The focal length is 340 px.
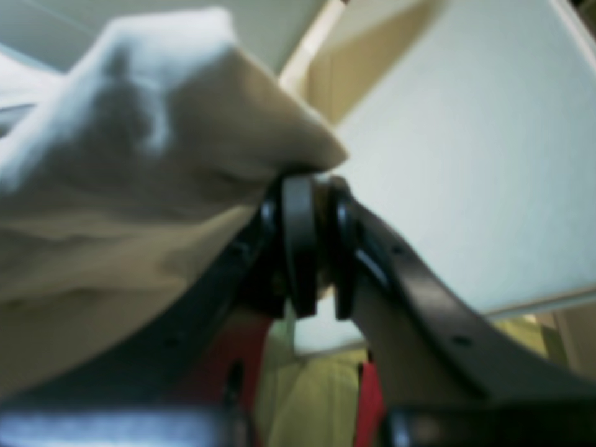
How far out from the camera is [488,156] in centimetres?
30.4

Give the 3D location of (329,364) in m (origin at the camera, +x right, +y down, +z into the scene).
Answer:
(0.053, 0.230, 0.555)

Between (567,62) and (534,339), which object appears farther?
(534,339)

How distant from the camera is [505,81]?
12.09 inches

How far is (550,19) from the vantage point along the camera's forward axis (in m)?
0.28

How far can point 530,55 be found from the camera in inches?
11.37

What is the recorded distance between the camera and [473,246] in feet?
0.98

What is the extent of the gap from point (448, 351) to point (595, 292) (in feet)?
0.78

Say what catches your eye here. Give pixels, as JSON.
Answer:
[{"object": "t-shirt", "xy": [108, 174]}]

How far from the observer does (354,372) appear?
57.1cm

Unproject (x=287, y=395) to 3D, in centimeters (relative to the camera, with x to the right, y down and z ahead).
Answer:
(-1.4, 25.4, 50.3)

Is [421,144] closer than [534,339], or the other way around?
[421,144]

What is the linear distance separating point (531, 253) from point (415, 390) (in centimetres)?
24.6

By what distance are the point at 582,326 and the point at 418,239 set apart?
95.3cm

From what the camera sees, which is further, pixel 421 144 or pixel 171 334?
pixel 421 144

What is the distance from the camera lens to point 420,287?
0.228 feet

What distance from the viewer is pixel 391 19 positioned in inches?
20.51

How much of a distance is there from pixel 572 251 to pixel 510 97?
0.15 metres
